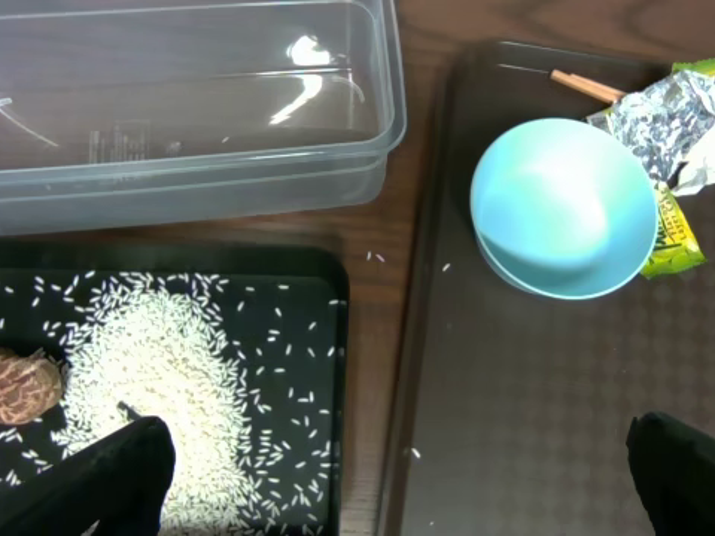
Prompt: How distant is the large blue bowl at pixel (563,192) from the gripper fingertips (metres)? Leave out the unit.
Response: 0.291

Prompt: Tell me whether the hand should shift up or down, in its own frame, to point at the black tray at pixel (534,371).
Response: down

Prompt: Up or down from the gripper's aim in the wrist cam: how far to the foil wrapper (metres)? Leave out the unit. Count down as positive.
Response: -0.020

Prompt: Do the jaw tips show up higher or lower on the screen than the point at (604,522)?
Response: Higher

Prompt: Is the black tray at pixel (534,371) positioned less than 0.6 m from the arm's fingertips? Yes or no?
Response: Yes

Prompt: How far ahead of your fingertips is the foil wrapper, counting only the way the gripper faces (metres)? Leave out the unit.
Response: 0.268

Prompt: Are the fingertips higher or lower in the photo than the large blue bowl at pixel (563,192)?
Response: Lower

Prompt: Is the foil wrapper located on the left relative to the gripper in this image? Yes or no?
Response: No

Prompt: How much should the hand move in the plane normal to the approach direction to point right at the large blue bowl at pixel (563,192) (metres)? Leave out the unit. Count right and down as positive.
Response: [0.115, 0.031]

